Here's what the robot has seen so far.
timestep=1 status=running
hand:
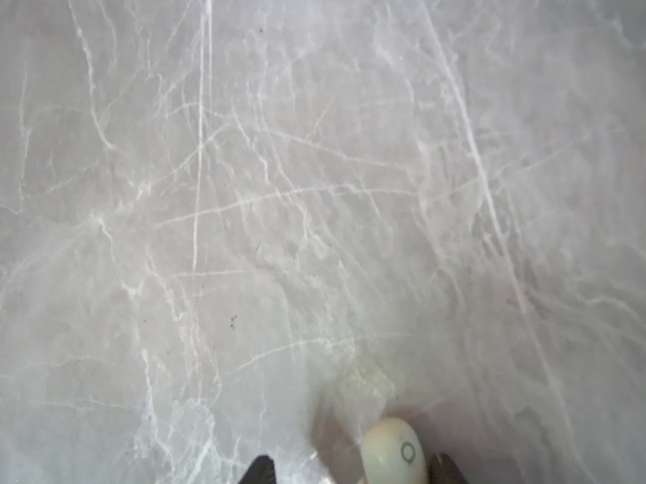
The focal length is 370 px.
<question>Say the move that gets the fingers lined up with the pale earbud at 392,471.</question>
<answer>11 mm to the right, then 2 mm up</answer>
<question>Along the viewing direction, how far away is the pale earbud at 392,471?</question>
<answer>92 mm</answer>
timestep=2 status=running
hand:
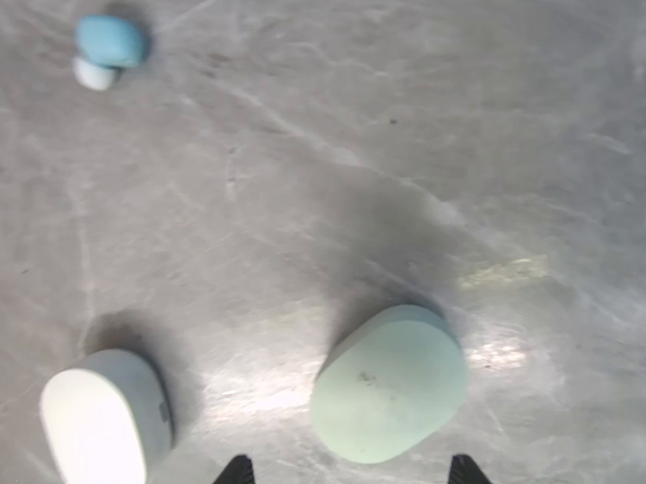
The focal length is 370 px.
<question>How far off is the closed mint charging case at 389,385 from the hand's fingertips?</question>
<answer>34 mm</answer>
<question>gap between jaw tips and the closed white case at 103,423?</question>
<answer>108 mm</answer>
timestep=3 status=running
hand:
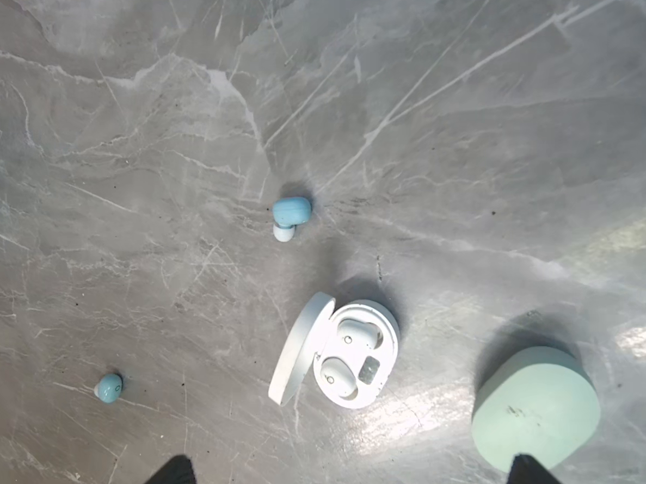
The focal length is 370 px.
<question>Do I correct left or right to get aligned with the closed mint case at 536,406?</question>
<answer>Right</answer>
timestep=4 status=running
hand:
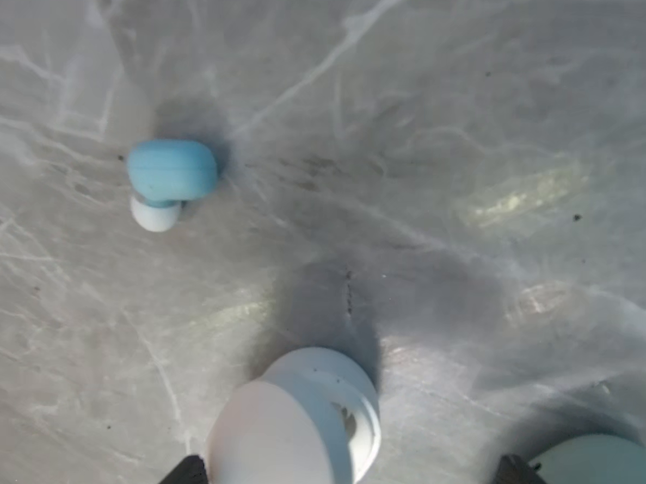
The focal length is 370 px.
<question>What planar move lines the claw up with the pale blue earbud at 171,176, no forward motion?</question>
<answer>42 mm to the left, then 65 mm up</answer>
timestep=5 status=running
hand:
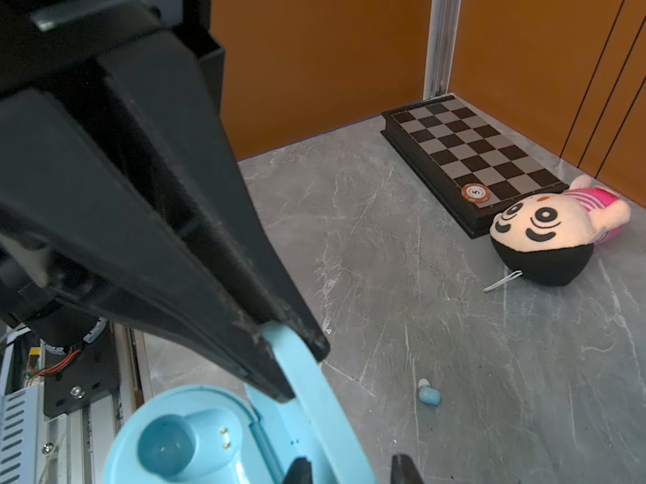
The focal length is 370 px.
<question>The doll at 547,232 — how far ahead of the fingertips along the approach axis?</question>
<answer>312 mm</answer>
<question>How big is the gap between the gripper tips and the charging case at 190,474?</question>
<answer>40 mm</answer>
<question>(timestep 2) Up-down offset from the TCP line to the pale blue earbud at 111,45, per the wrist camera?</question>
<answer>94 mm up</answer>
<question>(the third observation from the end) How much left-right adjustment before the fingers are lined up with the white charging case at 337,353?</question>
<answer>5 mm to the left</answer>
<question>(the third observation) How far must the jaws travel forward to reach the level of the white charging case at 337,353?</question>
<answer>92 mm</answer>
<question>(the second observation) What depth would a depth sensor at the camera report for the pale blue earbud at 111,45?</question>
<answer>126 mm</answer>
